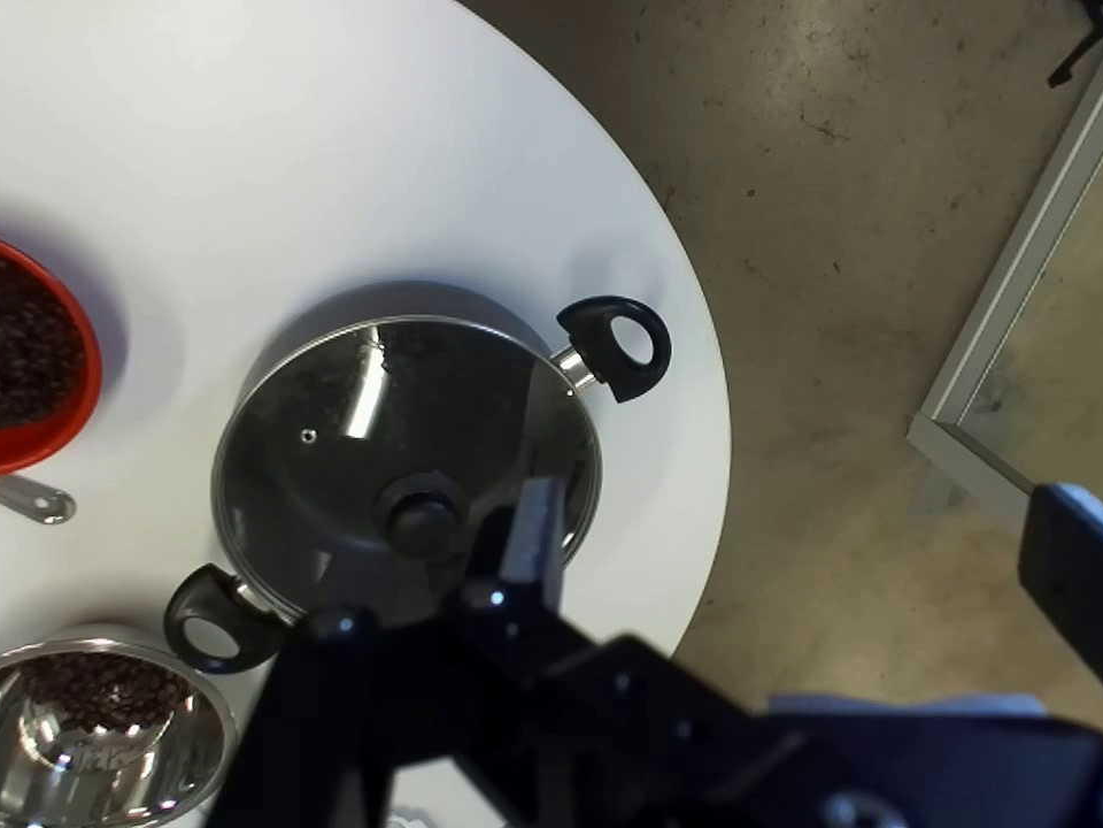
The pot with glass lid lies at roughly fifty-two centimetres from the camera.
